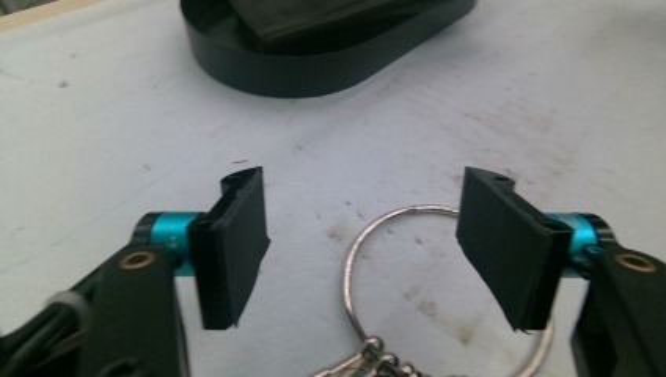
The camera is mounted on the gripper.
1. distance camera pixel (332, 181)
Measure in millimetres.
Estimated at 182 mm.
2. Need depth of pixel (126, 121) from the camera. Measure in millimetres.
202 mm.
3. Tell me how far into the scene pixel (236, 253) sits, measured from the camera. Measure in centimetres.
Its depth is about 8.2 cm.
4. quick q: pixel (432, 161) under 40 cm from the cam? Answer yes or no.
Yes.
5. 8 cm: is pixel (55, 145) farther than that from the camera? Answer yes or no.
Yes.
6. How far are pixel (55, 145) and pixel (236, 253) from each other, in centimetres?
Around 17.4 cm, point to point.
